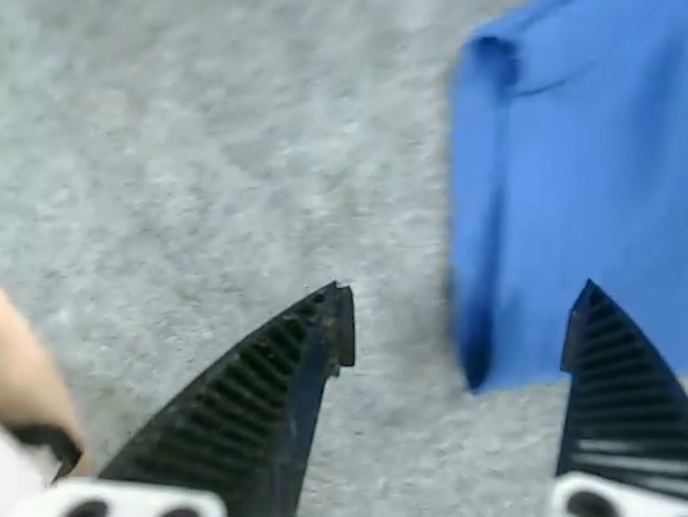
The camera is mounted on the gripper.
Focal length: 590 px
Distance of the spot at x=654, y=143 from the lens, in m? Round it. Depth: 0.15 meters.
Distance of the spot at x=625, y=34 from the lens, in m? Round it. Depth: 0.13 meters.
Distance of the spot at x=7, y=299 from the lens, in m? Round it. Depth: 0.18 meters.
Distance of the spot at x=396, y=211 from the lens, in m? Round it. Depth: 0.16 meters.
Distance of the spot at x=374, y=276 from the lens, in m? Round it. Depth: 0.17 meters.
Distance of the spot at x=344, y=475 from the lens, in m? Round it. Depth: 0.21 meters.
